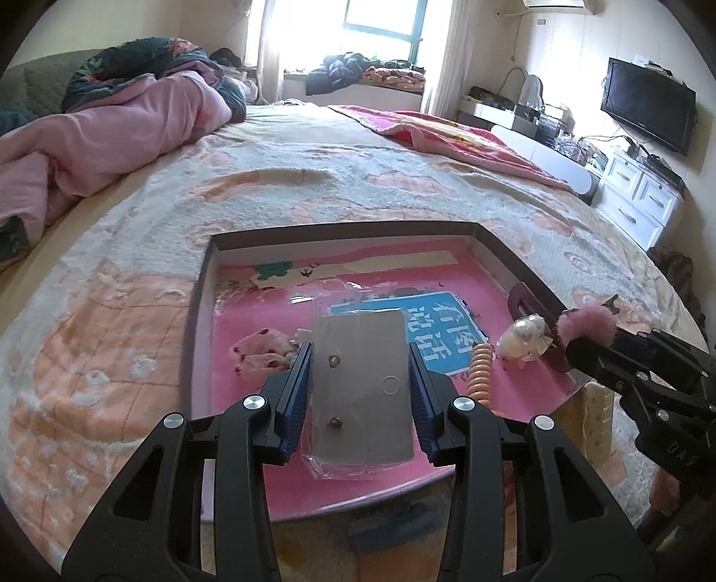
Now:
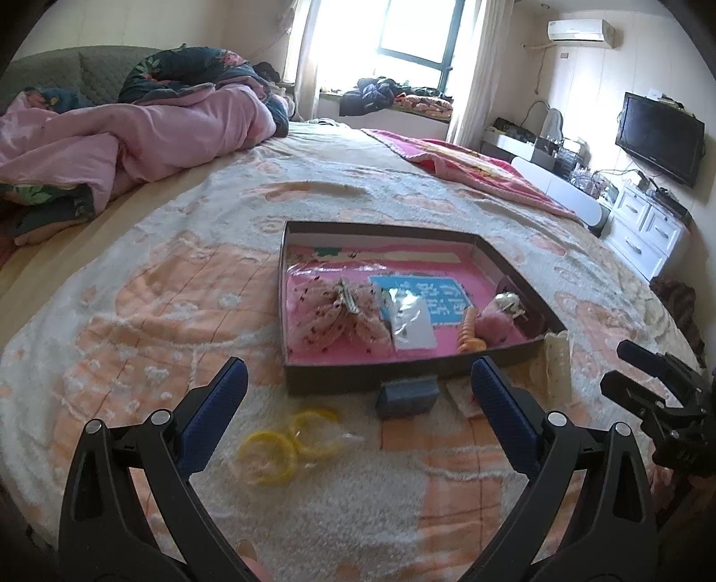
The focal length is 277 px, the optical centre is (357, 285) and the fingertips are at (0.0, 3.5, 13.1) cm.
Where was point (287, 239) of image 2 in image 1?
[214, 261]
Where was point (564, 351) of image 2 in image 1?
[609, 405]
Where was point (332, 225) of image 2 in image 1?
[278, 231]
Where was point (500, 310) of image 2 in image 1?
[522, 343]
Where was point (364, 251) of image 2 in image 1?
[323, 263]
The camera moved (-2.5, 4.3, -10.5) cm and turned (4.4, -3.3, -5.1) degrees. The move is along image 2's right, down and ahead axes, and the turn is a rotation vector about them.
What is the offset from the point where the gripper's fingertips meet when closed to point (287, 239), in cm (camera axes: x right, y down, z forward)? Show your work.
In image 1: (214, 261)
Lens distortion: too large to triangulate
Estimated depth: about 34.8 cm
Right of the camera: about -9.0 cm
Down from the camera: about -6.0 cm
From the fingertips = (right, down, depth) - fingertips = (-9.0, -6.0, 34.8) - (0.0, 3.5, 13.1) = (-9.0, -9.5, 21.7) cm
Would the fingertips close on that exact spot? no
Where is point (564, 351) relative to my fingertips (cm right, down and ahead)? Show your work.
In image 1: (609, 405)
Lens distortion: too large to triangulate
Estimated depth: about 20.7 cm
Right of the camera: about 20.1 cm
Down from the camera: about 6.4 cm
From the fingertips = (right, down, depth) - fingertips = (20.1, 6.4, 20.7) - (0.0, 3.5, 13.1) = (20.1, 2.9, 7.6) cm
Would the fingertips close on that exact spot? no
